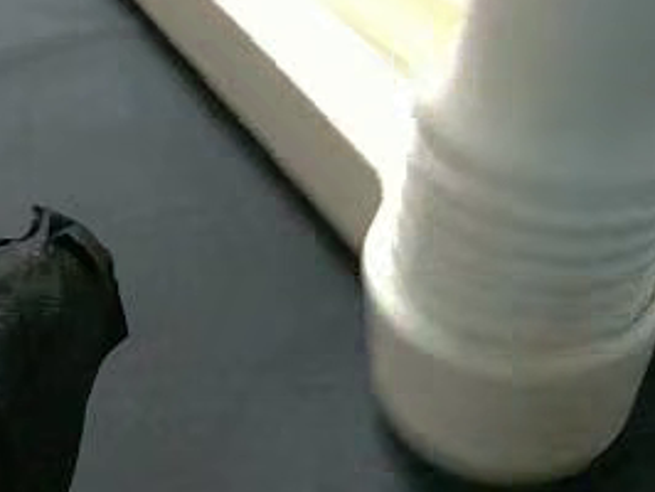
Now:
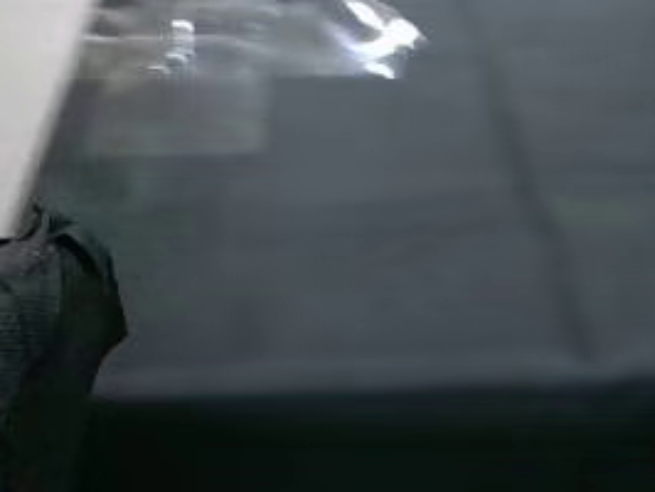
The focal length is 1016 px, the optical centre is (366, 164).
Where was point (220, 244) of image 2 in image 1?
out of view
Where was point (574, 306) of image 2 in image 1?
out of view
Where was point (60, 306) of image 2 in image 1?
on the gripper
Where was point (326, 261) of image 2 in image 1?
out of view
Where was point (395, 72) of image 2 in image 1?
out of view
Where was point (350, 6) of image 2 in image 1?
out of view
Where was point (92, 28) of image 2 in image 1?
out of view
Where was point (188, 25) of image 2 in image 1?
out of view
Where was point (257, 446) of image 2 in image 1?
out of view
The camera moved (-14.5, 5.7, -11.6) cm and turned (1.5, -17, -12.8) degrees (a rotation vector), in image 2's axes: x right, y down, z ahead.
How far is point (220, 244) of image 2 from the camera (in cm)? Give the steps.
Same point in image 1: out of view, so can't triangulate
Depth ≈ 28.0 cm
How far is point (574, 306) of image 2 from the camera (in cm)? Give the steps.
Same point in image 1: out of view, so can't triangulate
Depth ≈ 26.1 cm
